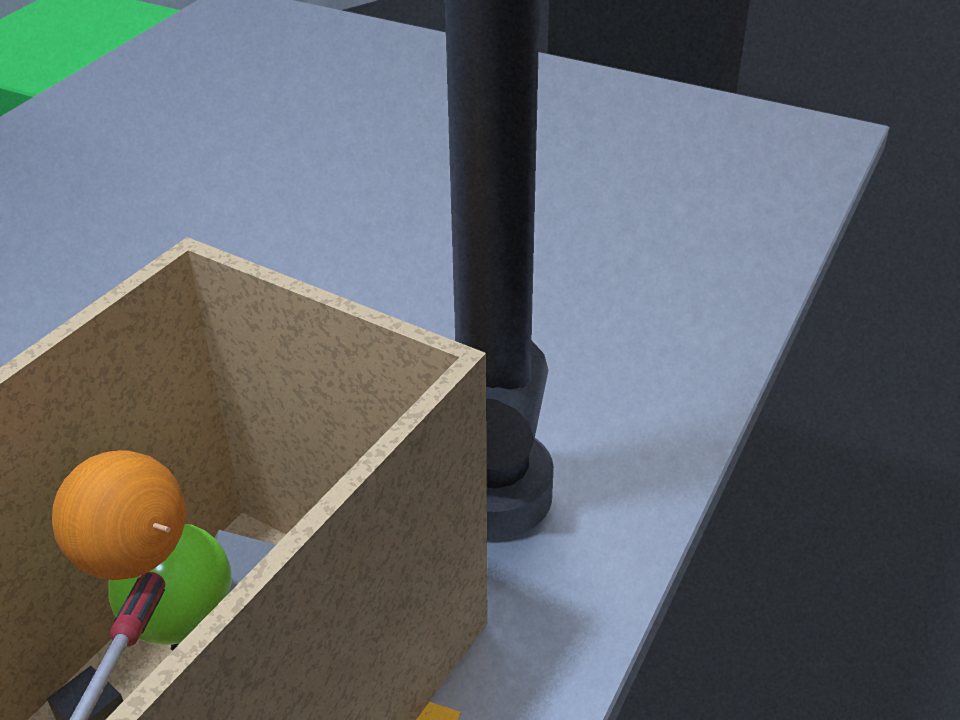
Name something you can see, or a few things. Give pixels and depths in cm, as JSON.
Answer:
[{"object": "screwdriver", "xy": [123, 636], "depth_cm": 53.2}]

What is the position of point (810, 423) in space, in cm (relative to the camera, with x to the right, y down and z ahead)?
(59.6, 11.4, 207.7)

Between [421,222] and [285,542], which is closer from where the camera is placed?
[285,542]

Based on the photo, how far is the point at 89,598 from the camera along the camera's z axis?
0.677 metres

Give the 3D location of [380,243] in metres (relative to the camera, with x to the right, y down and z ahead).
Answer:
(-0.090, -0.105, 1.042)

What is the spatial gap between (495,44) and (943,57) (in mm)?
3013

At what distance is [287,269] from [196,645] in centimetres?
60.2

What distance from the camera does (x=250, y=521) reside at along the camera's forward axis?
0.781 metres

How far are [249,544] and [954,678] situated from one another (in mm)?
1337

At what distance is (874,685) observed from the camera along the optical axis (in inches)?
65.26

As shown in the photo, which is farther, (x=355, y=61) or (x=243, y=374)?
(x=355, y=61)

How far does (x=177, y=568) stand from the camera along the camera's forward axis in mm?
582

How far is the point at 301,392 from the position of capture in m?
0.667

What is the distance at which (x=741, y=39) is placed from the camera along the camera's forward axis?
226.0cm

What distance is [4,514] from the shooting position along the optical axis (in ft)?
1.948

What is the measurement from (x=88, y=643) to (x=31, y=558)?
9.3 cm

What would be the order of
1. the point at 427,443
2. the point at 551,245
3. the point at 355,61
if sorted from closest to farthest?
1. the point at 427,443
2. the point at 551,245
3. the point at 355,61

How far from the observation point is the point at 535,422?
717mm
